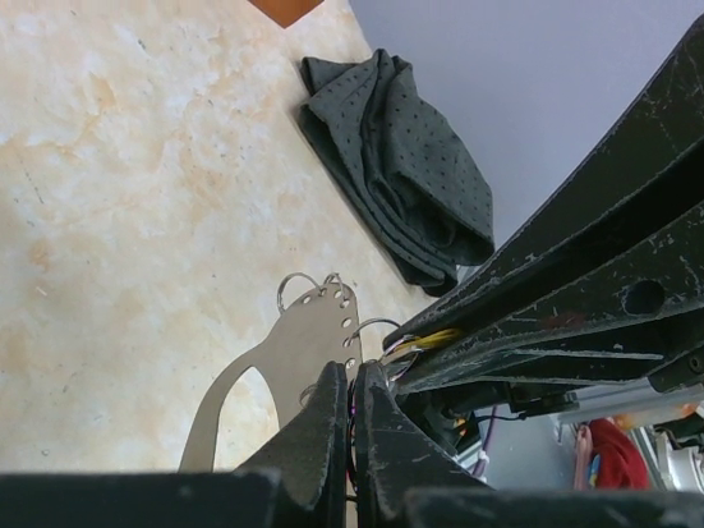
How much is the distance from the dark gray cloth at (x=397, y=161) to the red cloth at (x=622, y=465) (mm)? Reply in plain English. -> Around 554 mm, point to point.
